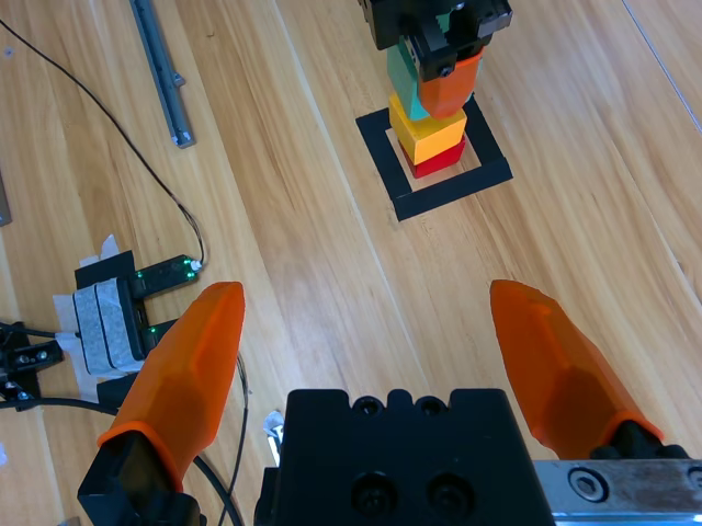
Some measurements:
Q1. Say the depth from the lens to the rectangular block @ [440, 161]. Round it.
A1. About 34 cm.

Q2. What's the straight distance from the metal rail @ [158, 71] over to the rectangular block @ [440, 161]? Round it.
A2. Just about 27 cm.

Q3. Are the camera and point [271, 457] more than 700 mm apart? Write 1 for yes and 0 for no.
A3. 0

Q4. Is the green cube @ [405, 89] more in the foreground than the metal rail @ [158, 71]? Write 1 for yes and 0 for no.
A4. 1

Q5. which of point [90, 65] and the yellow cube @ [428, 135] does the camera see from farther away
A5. I'd go with point [90, 65].

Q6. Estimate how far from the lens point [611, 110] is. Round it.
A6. It's roughly 36 cm from the lens.

